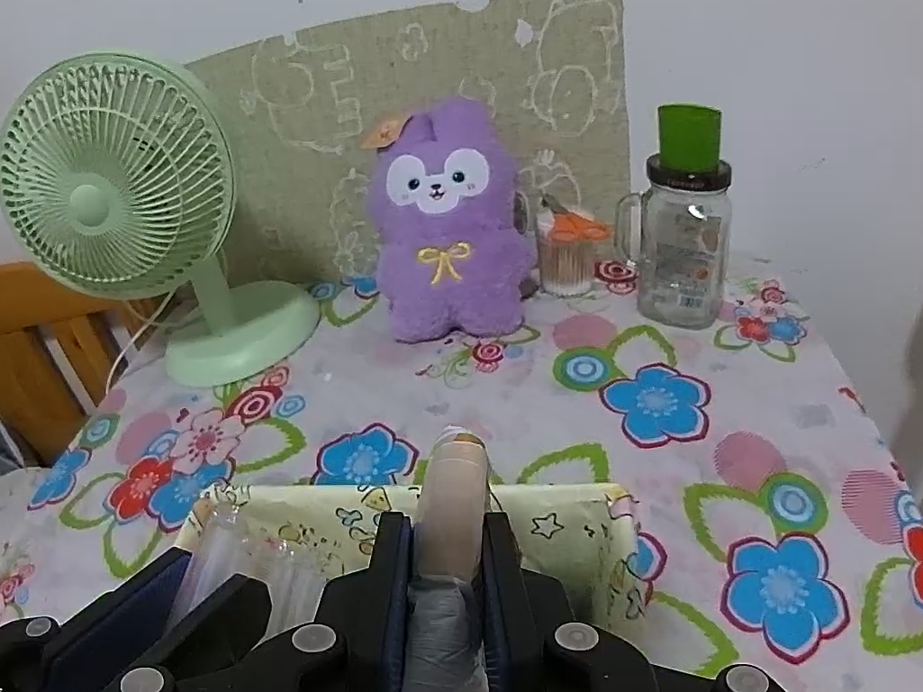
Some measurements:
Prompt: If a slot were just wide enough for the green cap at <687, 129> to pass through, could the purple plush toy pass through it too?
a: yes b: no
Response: b

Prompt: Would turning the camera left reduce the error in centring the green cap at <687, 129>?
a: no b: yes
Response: a

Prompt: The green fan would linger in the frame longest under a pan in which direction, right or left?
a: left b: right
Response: a

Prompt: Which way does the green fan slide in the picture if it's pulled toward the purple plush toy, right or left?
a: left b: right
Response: b

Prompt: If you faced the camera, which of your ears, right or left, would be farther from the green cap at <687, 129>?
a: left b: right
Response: b

